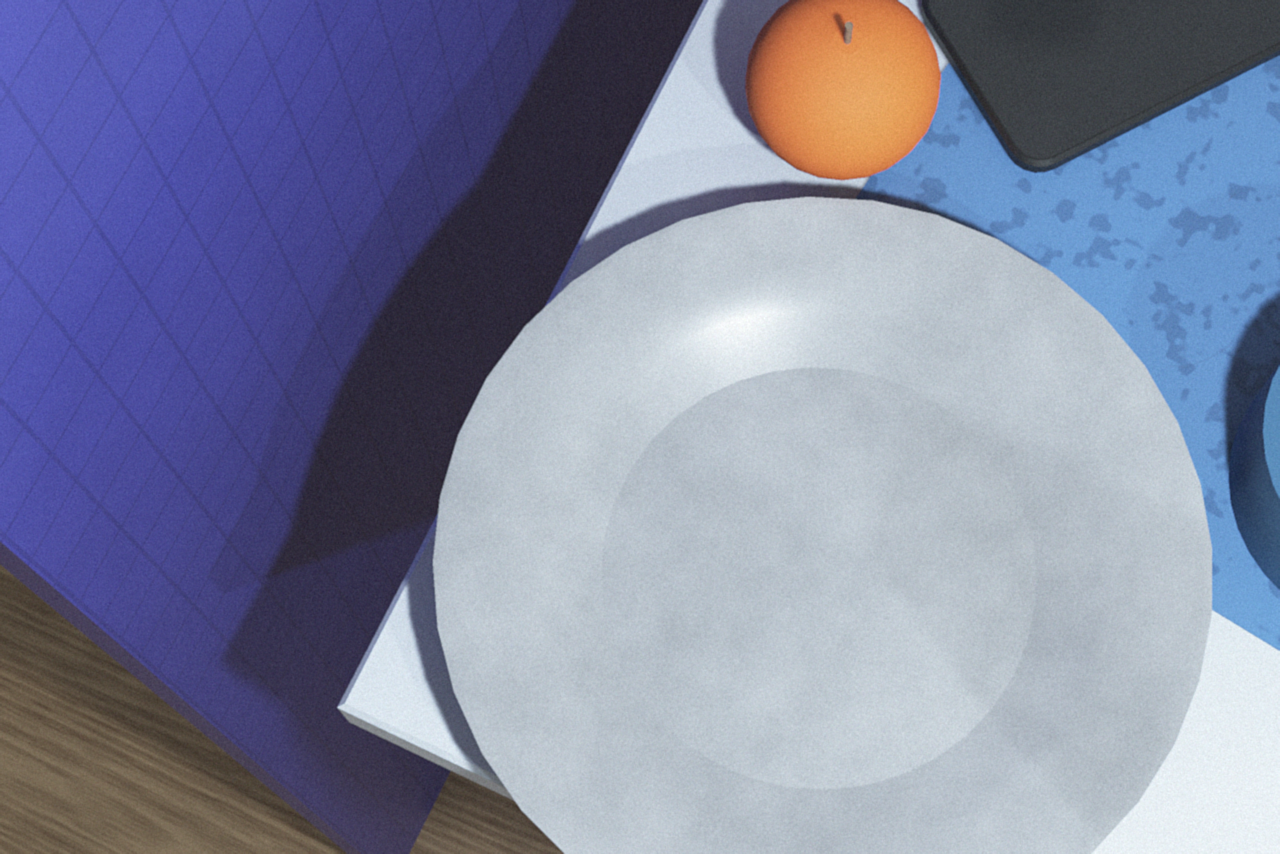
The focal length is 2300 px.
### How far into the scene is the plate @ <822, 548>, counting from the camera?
71 cm

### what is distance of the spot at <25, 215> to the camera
54 cm

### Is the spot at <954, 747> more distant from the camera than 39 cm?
yes

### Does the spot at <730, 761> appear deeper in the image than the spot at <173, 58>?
yes

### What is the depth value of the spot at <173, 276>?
65 cm

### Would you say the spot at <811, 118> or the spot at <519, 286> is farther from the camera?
the spot at <519, 286>

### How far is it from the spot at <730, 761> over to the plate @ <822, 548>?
7 cm

